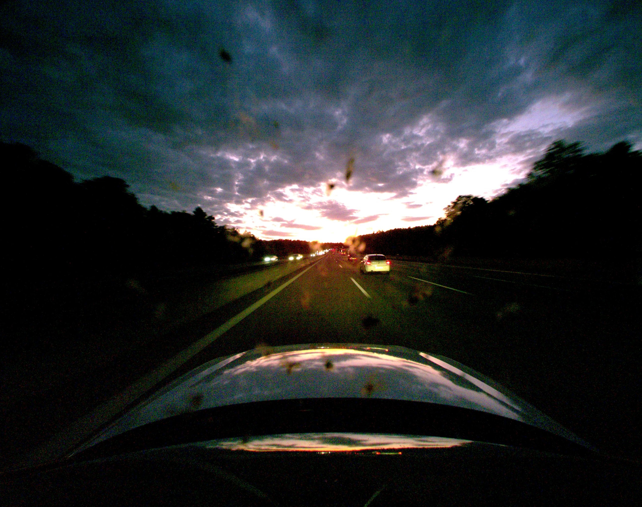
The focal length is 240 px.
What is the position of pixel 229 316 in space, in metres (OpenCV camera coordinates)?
(-2.33, 1.56, 5.83)

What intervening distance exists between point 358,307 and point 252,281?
224 inches

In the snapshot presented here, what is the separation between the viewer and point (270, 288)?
414 inches

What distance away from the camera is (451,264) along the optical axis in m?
25.4

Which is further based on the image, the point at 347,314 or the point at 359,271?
the point at 359,271

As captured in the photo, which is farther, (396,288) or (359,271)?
(359,271)

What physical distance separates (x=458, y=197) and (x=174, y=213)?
83.5 metres

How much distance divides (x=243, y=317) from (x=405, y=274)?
12409 millimetres

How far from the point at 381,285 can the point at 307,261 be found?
25.0 meters

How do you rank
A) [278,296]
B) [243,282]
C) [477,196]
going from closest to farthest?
[278,296] → [243,282] → [477,196]

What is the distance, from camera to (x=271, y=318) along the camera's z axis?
5.66 meters

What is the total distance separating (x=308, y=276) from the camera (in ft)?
51.9

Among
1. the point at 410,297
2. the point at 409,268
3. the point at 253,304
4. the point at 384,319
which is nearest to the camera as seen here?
the point at 384,319

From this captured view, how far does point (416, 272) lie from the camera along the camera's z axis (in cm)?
1650

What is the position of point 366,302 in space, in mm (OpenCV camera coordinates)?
(1236, 1489, 7212)

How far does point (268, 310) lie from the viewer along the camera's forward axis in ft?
21.0

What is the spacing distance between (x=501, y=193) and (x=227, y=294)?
69.4 metres

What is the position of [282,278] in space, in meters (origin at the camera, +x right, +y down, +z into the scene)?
(-2.66, 1.60, 14.88)

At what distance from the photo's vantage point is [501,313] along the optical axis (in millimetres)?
5646

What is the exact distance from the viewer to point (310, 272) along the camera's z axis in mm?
18657

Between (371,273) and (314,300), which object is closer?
(314,300)

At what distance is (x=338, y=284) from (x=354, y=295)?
3049 mm

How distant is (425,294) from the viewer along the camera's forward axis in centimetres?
830
